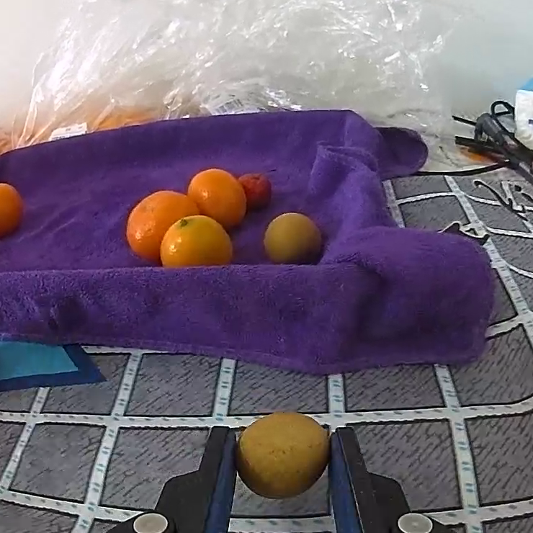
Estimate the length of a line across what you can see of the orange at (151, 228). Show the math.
True span ≈ 3.9 cm
Edges: (133, 252), (179, 192)
Span in the image = √((179 − 133)² + (252 − 192)²) = 76 px
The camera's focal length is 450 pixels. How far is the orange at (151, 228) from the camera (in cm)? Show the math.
Distance from the camera = focal length × true span ÷ span in the image = 450 × 3.9 ÷ 76 = 23.1 cm
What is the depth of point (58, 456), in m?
0.151
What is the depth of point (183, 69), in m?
0.381
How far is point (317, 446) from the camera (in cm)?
11.0
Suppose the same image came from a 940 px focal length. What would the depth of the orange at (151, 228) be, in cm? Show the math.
Distance from the camera = focal length × true span ÷ span in the image = 940 × 3.9 ÷ 76 = 48.2 cm
